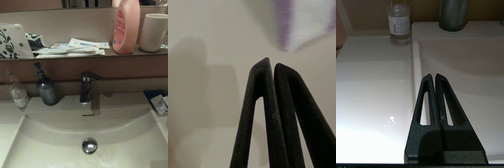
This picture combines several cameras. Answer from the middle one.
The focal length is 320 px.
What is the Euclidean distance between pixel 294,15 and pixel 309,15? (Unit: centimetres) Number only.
1.0

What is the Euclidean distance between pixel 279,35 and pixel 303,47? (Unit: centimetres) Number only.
2.0

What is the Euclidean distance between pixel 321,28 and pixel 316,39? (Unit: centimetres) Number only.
0.9

